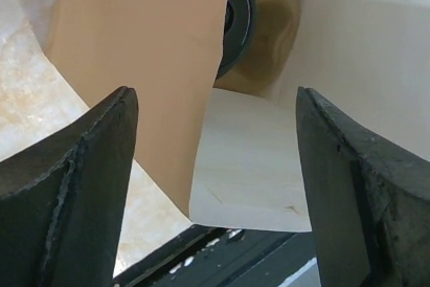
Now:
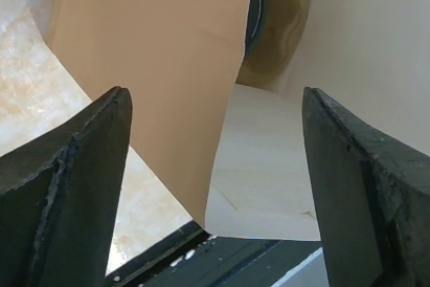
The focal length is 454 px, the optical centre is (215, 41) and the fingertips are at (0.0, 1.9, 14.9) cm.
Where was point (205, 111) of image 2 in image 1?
[190, 110]
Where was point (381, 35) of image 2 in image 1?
[368, 40]
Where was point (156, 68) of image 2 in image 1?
[146, 72]
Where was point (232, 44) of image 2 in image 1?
[213, 47]
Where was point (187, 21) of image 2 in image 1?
[174, 27]
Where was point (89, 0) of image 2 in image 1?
[85, 11]
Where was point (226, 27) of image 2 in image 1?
[207, 31]
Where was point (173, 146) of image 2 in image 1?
[161, 145]
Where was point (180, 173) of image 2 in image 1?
[168, 168]
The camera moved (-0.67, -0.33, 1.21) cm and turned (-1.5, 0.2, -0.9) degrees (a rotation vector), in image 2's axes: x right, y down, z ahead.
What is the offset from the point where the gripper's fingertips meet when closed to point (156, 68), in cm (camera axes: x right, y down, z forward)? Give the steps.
In image 1: (146, 72)
Lens distortion: small
Without the rotation = (146, 72) rotated by (1.5, -0.2, 0.9) degrees = (144, 59)
Shift in x = 144 - 156 = -12 px
Pixels from centre = 144 - 215 = -71 px
Depth = (focal length * move right - pixels from centre * move ahead) / shift = (454 * (-0.67) - (-71) * 1.21) / (-12) = (-304.18 - (-85.91)) / (-12) = -218.27 / (-12) = 18.2 cm
Right of the camera = (x - centre x) * depth / focal length = (156 - 215) * 18.2 / 454 = -2.4 cm
Down from the camera = (y - centre y) * depth / focal length = (68 - 41) * 18.2 / 454 = 1.1 cm
Offset = (right, down, depth) - fingertips = (-2.4, 1.1, 18.2) - (0.0, 1.9, 14.9) = (-2.4, -0.8, 3.3) cm
Between the fingers? no
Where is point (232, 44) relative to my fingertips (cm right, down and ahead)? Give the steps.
In image 1: (213, 47)
Lens distortion: small
Without the rotation = (213, 47) rotated by (1.5, -0.2, 0.9) degrees = (211, 35)
Shift in x = 211 - 232 = -21 px
Pixels from centre = 211 - 215 = -4 px
Depth = (focal length * move right - pixels from centre * move ahead) / shift = (454 * (-0.67) - (-4) * 1.21) / (-21) = (-304.18 - (-4.84)) / (-21) = -299.34 / (-21) = 14.3 cm
Right of the camera = (x - centre x) * depth / focal length = (232 - 215) * 14.3 / 454 = 0.5 cm
Down from the camera = (y - centre y) * depth / focal length = (44 - 41) * 14.3 / 454 = 0.1 cm
Offset = (right, down, depth) - fingertips = (0.5, 0.1, 14.3) - (0.0, 1.9, 14.9) = (0.5, -1.8, -0.6) cm
Between the fingers? maybe
